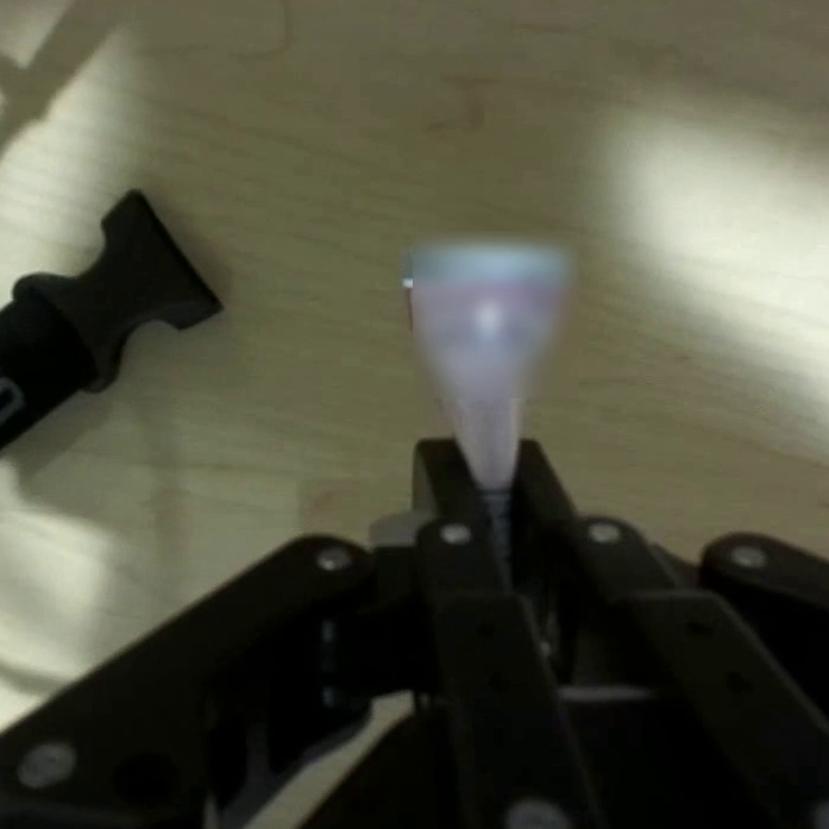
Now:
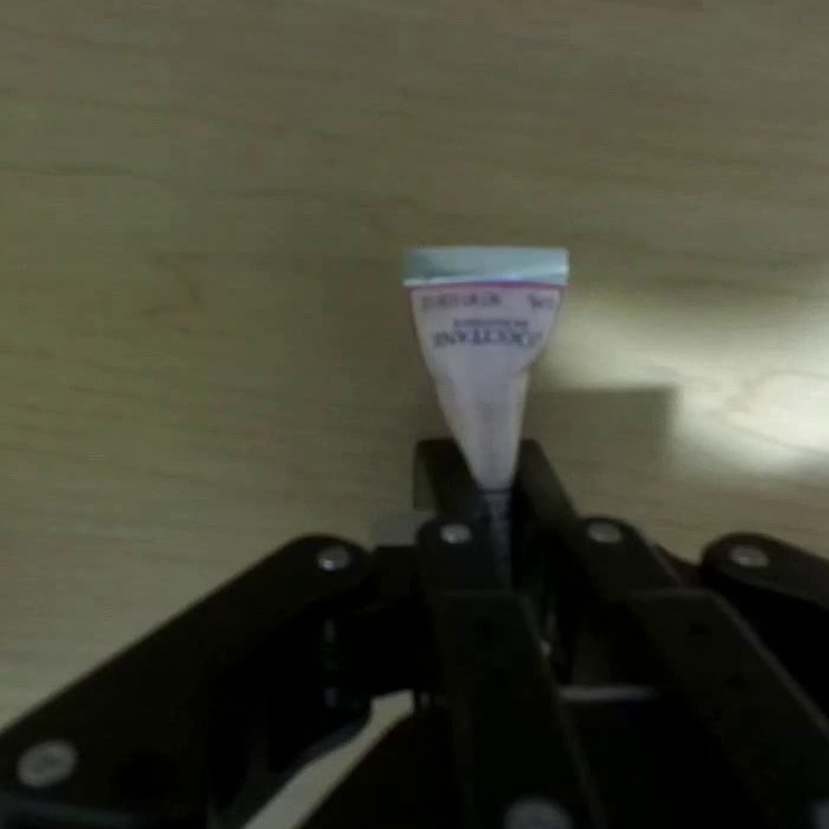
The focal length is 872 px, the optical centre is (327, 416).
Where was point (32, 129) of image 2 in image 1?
out of view
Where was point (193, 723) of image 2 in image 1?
on the gripper
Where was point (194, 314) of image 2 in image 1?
[474, 132]
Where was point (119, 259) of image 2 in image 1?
[420, 76]
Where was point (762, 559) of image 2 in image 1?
on the gripper
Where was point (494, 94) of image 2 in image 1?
out of view
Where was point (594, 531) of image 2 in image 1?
on the gripper
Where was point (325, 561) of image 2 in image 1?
on the gripper
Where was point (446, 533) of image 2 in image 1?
on the gripper
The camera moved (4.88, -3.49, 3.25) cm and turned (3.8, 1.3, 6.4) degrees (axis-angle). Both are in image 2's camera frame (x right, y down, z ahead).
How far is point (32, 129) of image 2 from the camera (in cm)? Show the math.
Match in image 1: out of view, so can't triangulate
Estimated depth ≈ 16.1 cm
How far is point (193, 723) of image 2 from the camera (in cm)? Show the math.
Match in image 1: it moves with the camera, so can't triangulate
Estimated depth ≈ 9.1 cm
